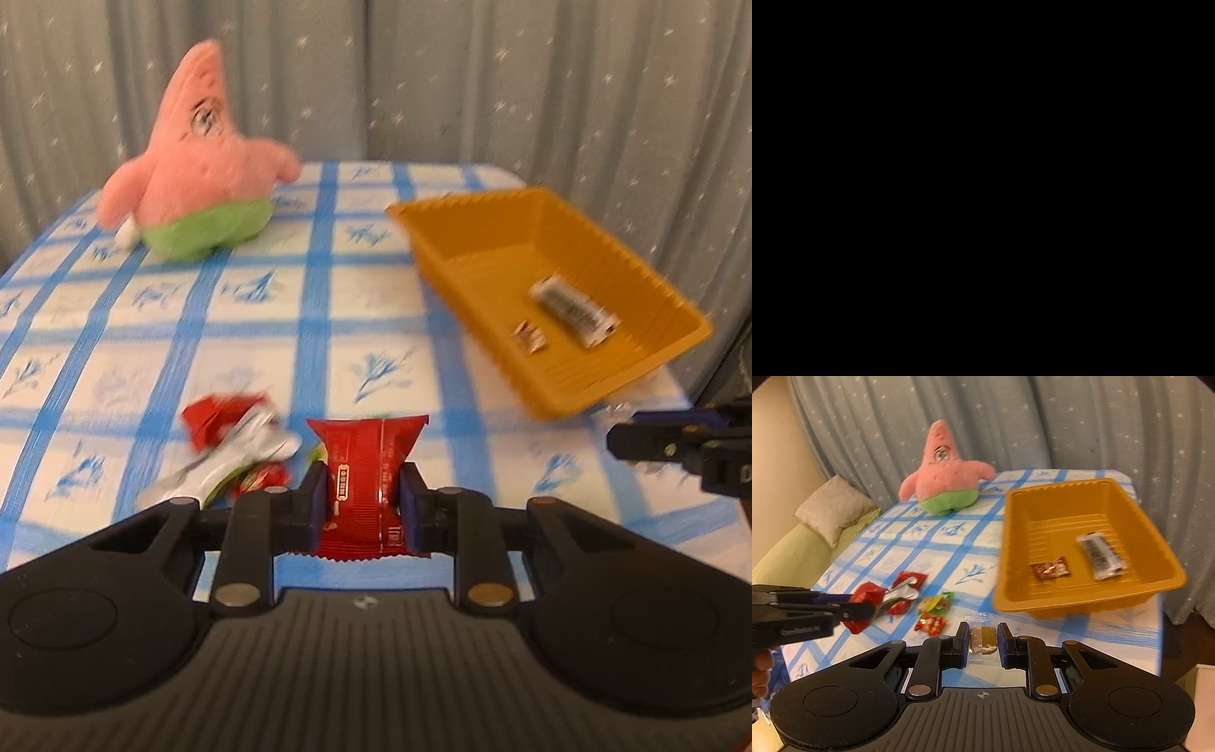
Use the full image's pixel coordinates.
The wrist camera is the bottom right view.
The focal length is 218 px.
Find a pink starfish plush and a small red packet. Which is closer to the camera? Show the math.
Pink starfish plush: at (949, 483), depth ~ 47.1 cm
Small red packet: at (1050, 568), depth ~ 29.5 cm
Comparison: 29.5 < 47.1
Answer: small red packet
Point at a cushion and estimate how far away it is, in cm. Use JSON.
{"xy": [833, 506], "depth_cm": 107.7}
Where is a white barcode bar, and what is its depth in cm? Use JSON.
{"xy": [1101, 555], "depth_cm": 26.8}
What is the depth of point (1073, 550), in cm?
32.4
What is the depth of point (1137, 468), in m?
0.498
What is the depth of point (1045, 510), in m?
0.389
